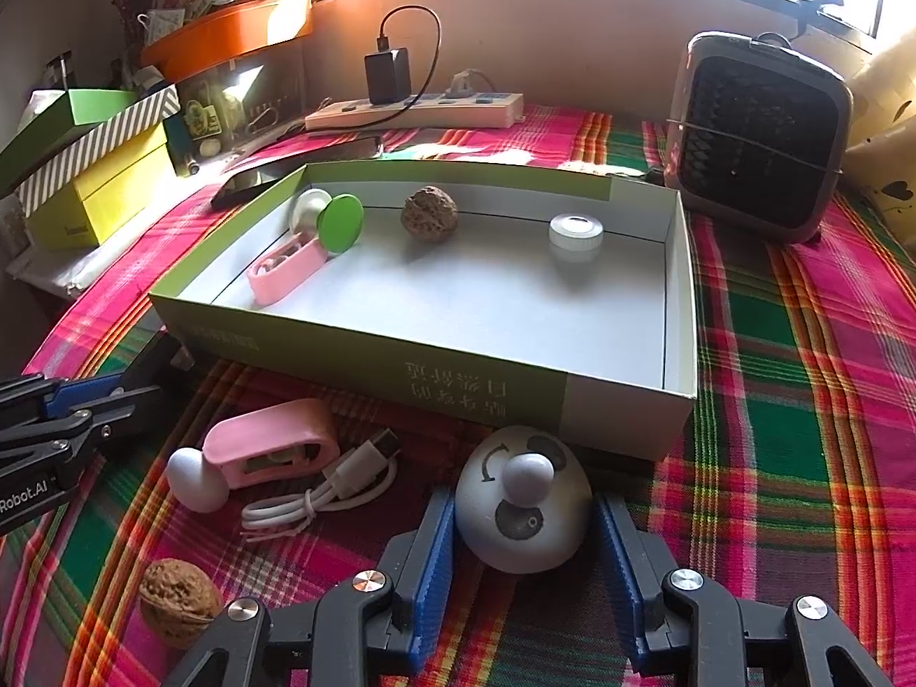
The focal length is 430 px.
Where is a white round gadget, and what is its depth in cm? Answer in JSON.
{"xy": [523, 494], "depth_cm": 10.8}
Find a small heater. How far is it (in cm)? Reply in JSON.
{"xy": [760, 118], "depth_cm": 19.2}
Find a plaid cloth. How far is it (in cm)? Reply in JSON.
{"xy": [845, 459], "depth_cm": 14.2}
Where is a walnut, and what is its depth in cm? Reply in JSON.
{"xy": [429, 216], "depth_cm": 20.8}
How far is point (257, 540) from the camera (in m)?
0.12
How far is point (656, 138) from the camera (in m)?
0.39
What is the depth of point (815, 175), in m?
0.20
